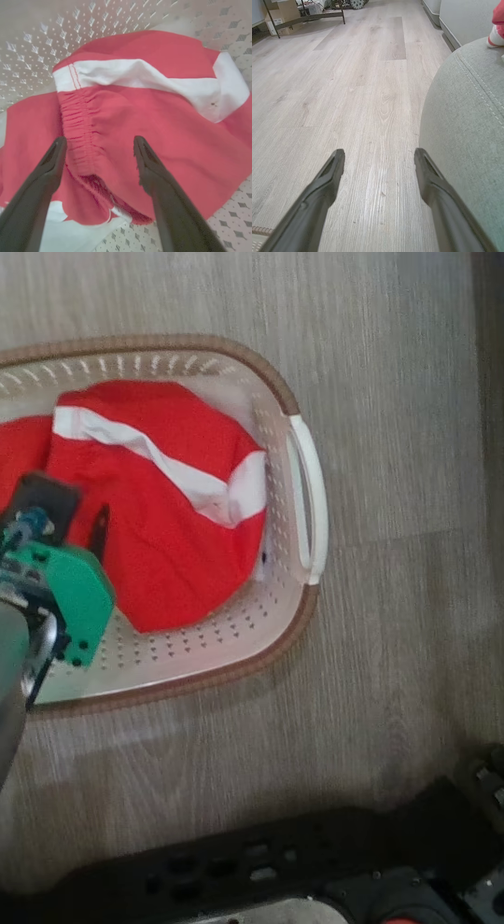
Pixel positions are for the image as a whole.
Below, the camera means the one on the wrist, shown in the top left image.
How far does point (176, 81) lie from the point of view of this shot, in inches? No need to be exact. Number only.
5
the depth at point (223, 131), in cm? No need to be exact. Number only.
15
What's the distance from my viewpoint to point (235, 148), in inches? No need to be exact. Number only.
6
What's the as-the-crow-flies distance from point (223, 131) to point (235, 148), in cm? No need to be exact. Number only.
2
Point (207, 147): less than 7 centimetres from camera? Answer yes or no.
no
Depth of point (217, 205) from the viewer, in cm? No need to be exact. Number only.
16
